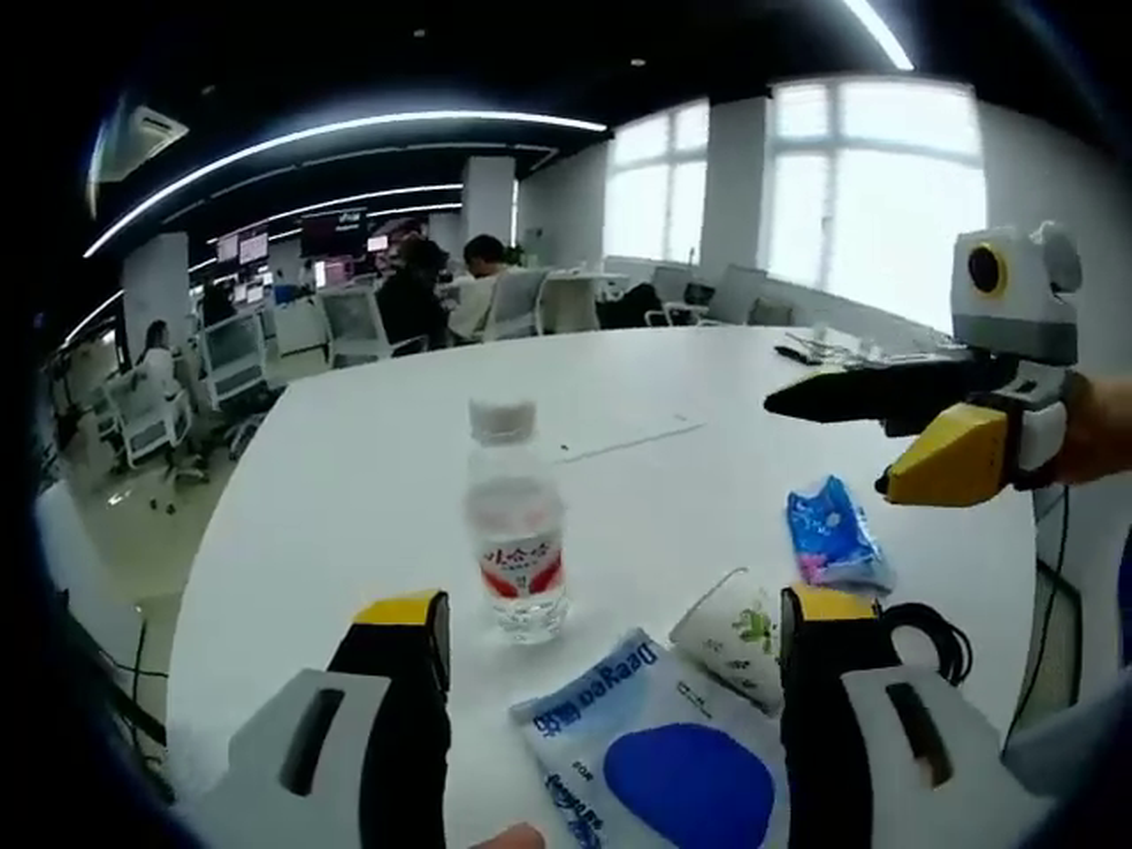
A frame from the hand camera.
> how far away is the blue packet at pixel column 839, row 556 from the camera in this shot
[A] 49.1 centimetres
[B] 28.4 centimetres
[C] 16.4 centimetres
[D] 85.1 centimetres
[B] 28.4 centimetres
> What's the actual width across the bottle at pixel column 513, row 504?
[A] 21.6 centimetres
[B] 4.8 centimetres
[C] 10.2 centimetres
[B] 4.8 centimetres
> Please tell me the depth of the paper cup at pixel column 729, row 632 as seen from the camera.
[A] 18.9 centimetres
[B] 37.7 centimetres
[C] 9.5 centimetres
[A] 18.9 centimetres
